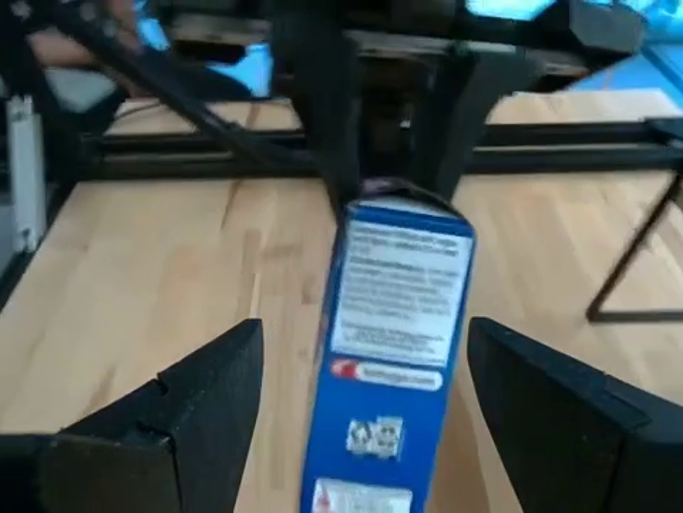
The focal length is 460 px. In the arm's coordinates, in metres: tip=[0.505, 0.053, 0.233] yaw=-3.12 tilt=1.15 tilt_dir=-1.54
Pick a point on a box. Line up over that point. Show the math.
Box: at (389, 328)
Spot straight below the gripper: (366, 424)
Offset right in the picture ≈ 0.007 m
Offset up in the picture ≈ 0.021 m
Picture right, in the arm's axes = (cos(yaw), sin(yaw)) = (cos(-3.12), sin(-3.12)) = (-1.000, -0.022)
Picture up, in the arm's axes = (-sin(yaw), cos(yaw)) = (0.022, -1.000)
Move = offset right × picture right + offset up × picture up = 0.007 × (-1.000, -0.022) + 0.021 × (0.022, -1.000) = (-0.007, -0.021) m
Goal = tip + move = (0.505, 0.053) + (-0.007, -0.021) = (0.498, 0.032) m
Distance to move = √((-0.007)² + (-0.021)²) = 0.022 m
Lined up to begin with (within 0.02 m)? 0.022 ≥ 0.02, so no
